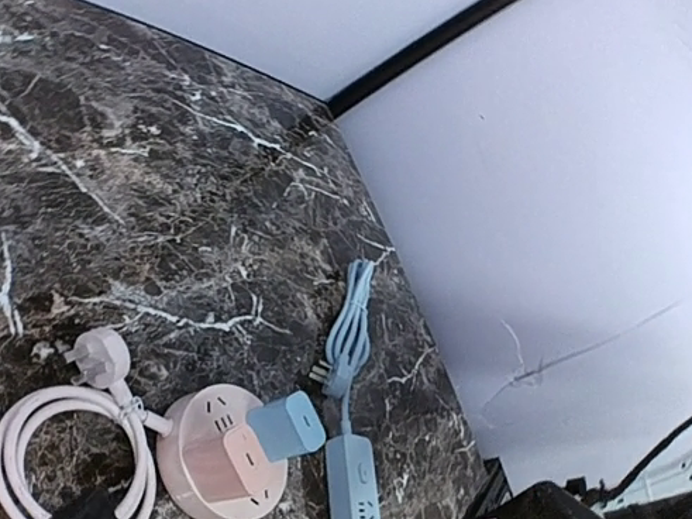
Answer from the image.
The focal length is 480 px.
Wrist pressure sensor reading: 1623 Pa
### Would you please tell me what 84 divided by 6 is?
14

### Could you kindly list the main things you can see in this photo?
I can see a round power strip with a white cord and plug, a pink charger, a blue charger, and a blue power strip with its cord and plug on a marble-patterned surface.

### Please tell me the depth of the spot at column 127, row 423 as seen from the camera. (in inches)
10.5 inches.

### If you measured from the camera, would the loose white plug located at column 99, row 347 or the spot at column 224, row 375 be closer?
The loose white plug located at column 99, row 347.

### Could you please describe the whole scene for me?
Several electrical items rest on a dark, marble-patterned surface with pale veins. A round power strip with a coiled cord holds two chargers, and a blue power strip with a bundled cord lies beside it. Plain, pale surfaces border the dark one, and some dark, unclear shapes appear at the lower right.

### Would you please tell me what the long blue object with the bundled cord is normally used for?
Powering several electrical devices

### what depth is the spot at column 158, row 404 at
(in inches)
12.2 inches.

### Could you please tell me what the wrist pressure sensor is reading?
The wrist pressure sensor is reading 1623 Pa.

